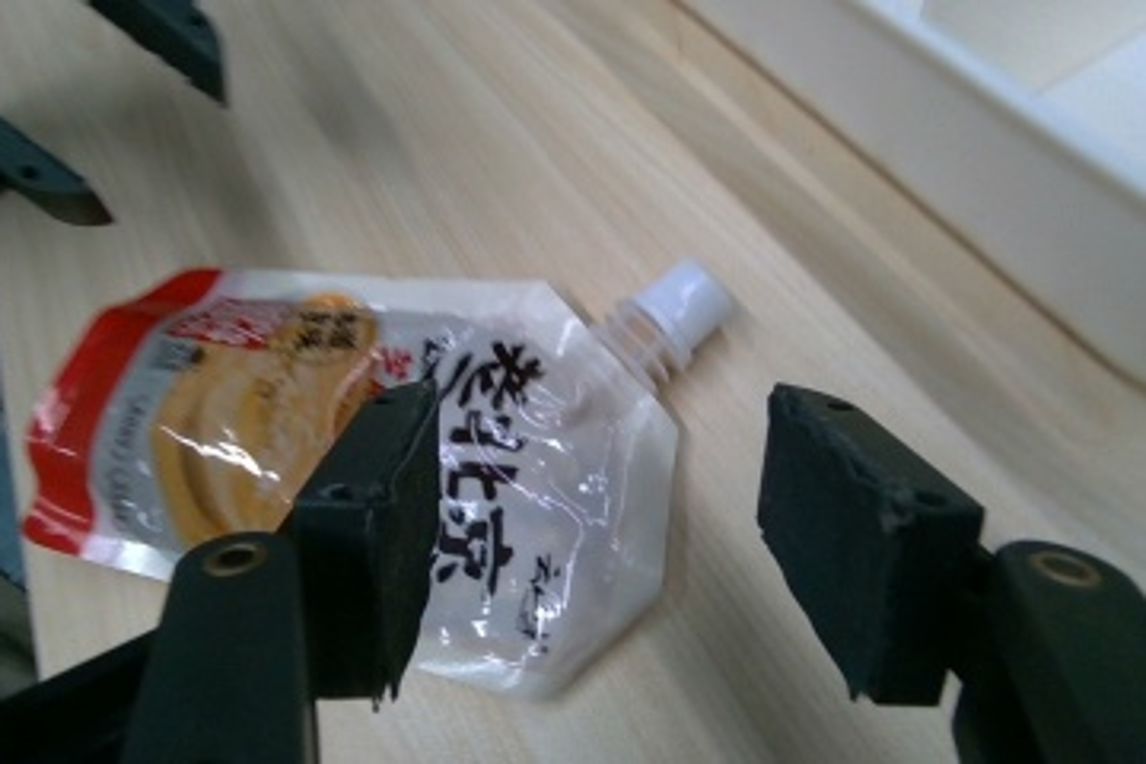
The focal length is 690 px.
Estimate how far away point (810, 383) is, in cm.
15.3
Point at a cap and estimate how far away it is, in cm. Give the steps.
Location: (686, 300)
Endpoints: (656, 280), (708, 332)
Apparent size = √((708 − 656)² + (332 − 280)²) = 74 px
True size ≈ 1.6 cm
Distance = focal length × true size / apparent size = 690 × 1.6 / 74 = 14.9 cm
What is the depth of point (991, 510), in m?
0.13
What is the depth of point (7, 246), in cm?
26.1
